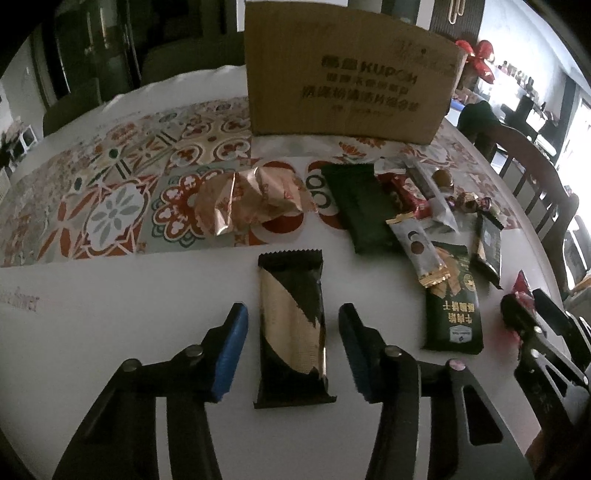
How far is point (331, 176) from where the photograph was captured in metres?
0.180

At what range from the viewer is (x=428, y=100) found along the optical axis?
0.178 metres

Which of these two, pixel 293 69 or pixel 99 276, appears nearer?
pixel 99 276

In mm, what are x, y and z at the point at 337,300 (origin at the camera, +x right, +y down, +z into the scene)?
(27, 29, 133)

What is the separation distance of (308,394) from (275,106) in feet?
0.769

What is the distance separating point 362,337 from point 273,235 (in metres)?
0.093

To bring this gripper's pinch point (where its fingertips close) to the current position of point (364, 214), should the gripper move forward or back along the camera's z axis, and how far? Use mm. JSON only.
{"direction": "forward", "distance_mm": 27}

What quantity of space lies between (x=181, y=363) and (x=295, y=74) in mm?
226

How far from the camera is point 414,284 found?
0.457 ft

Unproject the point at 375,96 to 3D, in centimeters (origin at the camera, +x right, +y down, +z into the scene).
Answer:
(8.5, -15.9, 18.3)

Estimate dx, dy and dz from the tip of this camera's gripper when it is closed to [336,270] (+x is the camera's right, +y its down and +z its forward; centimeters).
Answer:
(2.8, -2.2, 1.3)

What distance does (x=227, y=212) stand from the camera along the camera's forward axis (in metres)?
0.125

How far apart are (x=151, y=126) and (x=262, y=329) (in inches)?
13.14

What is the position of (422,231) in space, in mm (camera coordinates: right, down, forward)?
(91, -14, 140)

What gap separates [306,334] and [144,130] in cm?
34.6

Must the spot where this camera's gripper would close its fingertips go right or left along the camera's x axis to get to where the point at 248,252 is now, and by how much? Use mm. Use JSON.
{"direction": "left", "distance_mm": 29}

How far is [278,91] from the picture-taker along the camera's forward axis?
0.177 meters

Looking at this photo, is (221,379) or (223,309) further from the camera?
(223,309)

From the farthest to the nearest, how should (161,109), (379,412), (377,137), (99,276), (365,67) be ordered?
(161,109) → (377,137) → (365,67) → (99,276) → (379,412)

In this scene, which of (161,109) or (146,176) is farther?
(161,109)

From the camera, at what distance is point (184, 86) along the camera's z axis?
363mm

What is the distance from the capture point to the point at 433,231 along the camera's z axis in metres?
0.165

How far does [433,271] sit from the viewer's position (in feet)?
0.419

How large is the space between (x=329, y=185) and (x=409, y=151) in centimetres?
13.9

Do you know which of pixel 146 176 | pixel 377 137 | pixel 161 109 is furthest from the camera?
pixel 161 109

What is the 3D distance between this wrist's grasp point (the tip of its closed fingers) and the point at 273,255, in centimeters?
3.6

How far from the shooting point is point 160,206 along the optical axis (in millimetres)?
167
